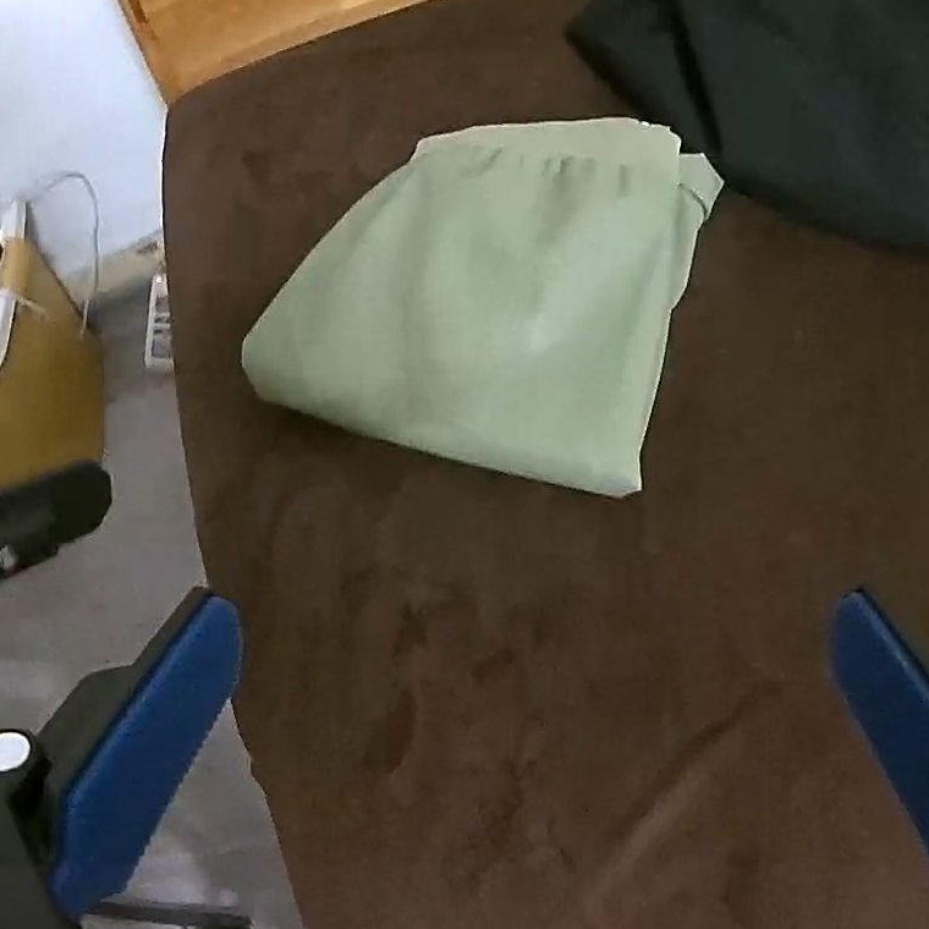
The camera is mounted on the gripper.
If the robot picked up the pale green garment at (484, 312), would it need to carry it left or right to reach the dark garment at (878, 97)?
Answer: right
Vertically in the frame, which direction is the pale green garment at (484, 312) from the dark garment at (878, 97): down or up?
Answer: down
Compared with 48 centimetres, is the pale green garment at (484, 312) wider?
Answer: nope
